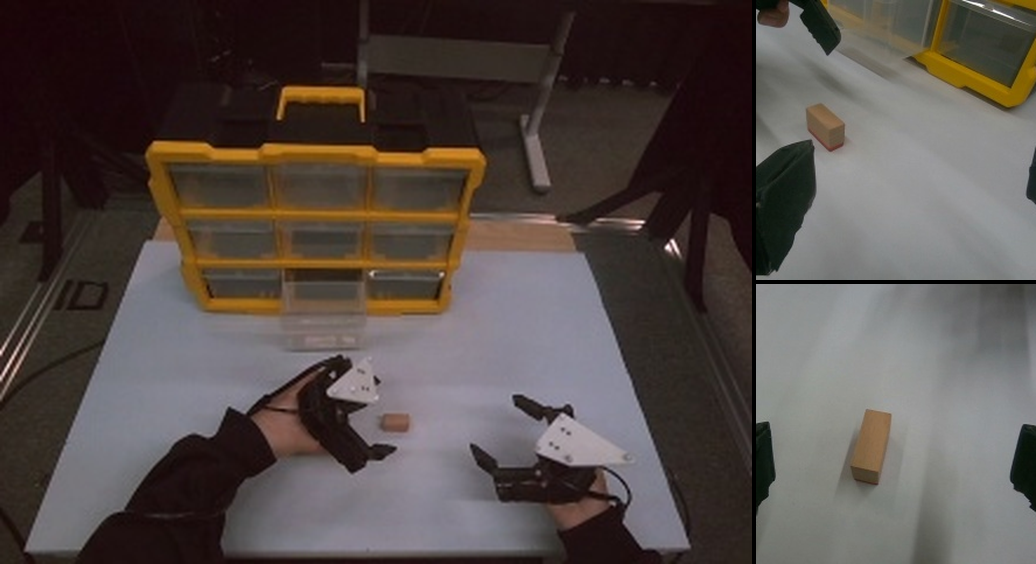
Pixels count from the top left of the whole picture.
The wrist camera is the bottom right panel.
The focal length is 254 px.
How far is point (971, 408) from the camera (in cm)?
17.2
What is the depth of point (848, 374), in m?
0.19
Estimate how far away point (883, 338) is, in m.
0.21
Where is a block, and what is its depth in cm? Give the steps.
Position in the image: (871, 445)
Endpoints: (856, 442), (886, 450)
Size in the image = √((886 - 856)² + (450 - 442)²) = 31 px
Real size ≈ 1.7 cm
Depth = focal length · real size / size in the image = 254 · 1.7 / 31 = 13.9 cm
